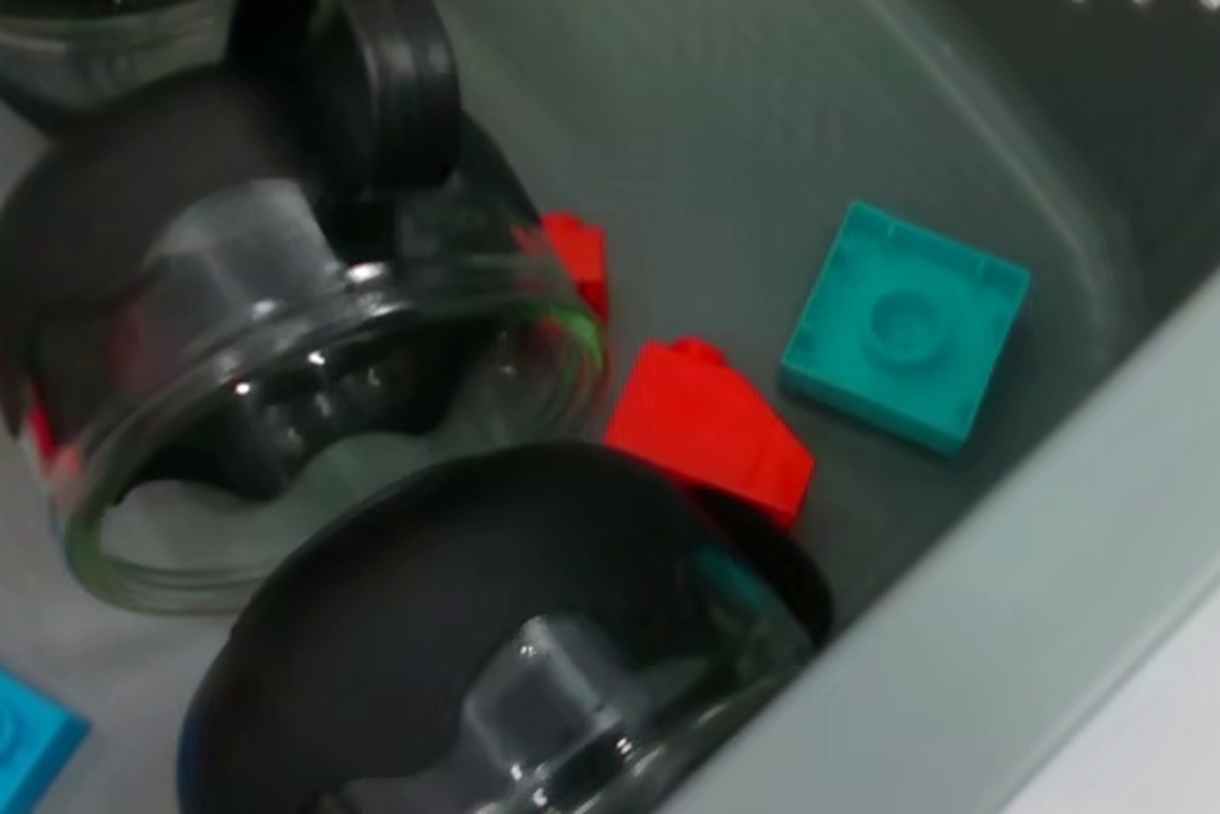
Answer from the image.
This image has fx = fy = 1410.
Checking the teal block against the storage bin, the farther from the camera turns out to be the teal block.
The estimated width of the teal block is 3.2 cm.
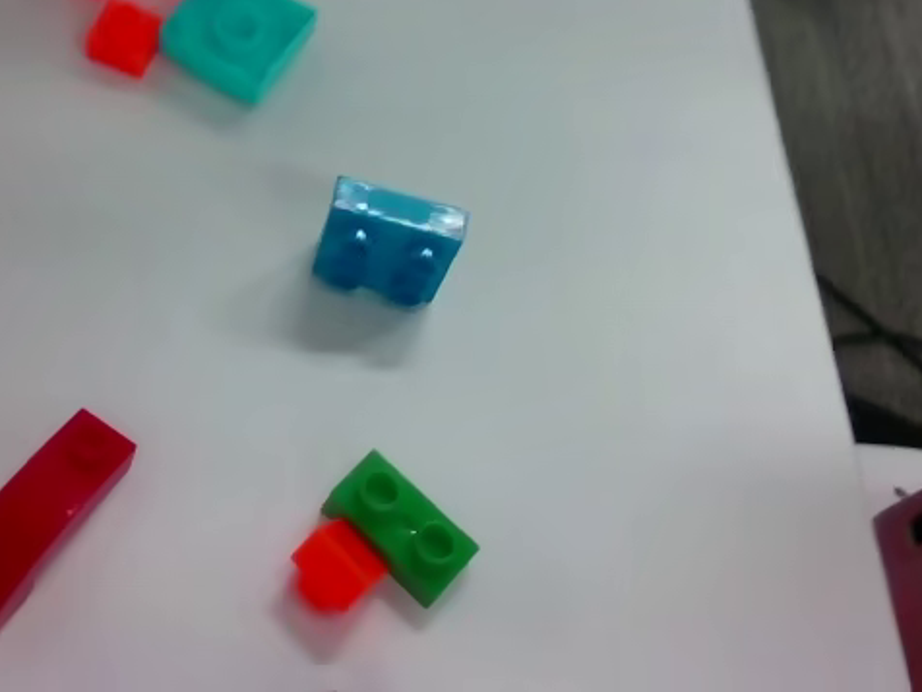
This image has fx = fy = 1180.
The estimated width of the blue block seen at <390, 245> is 3.1 cm.
